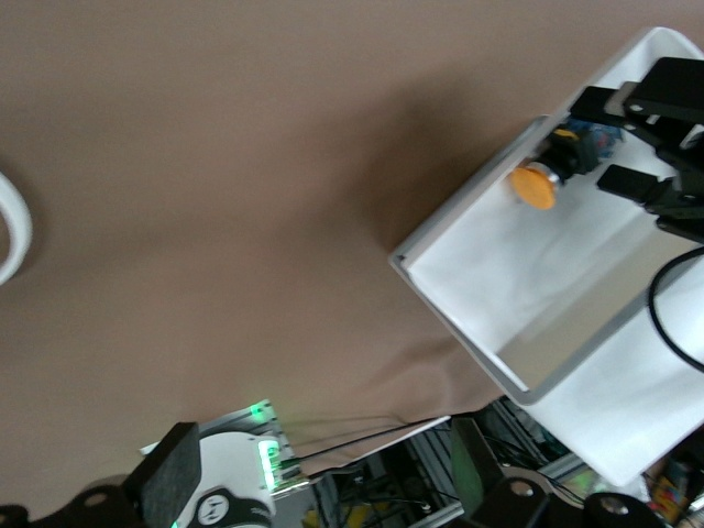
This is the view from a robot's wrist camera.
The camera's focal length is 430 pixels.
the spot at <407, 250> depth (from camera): 58.1 centimeters
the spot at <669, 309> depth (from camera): 36.3 centimeters
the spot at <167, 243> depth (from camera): 47.7 centimeters
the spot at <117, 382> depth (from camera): 54.8 centimeters
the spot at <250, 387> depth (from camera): 63.5 centimeters
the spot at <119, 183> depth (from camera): 42.6 centimeters
